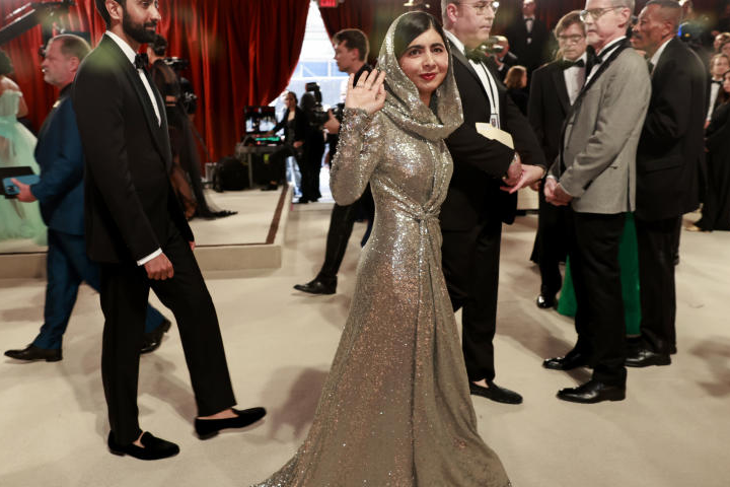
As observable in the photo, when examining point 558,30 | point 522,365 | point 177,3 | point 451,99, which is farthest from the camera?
point 177,3

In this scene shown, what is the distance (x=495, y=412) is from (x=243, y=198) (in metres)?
5.33

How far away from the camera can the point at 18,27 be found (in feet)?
23.5

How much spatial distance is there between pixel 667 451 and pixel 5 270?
14.4 ft

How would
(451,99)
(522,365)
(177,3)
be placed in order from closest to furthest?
(451,99) < (522,365) < (177,3)

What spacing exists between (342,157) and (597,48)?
1537 millimetres

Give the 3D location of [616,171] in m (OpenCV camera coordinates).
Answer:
(0.99, -0.28, 2.48)

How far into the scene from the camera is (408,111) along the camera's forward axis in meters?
1.59

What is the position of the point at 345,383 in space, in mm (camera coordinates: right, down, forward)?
(-53, 369, 1654)

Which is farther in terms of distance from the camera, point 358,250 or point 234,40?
point 234,40

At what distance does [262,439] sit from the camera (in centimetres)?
230

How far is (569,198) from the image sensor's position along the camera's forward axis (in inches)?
102

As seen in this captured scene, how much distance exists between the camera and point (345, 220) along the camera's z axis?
394 cm

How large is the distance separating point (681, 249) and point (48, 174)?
4.80 m

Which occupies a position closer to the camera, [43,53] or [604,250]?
[604,250]

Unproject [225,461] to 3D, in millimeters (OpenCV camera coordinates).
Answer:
(-483, 753, 2156)

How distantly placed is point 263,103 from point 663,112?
7801 mm

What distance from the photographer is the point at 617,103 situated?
2395 millimetres

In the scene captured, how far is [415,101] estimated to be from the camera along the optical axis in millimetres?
1580

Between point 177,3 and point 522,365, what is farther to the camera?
point 177,3

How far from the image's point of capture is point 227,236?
508 cm

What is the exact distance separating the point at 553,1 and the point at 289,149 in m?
4.90

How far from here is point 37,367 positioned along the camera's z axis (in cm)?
298
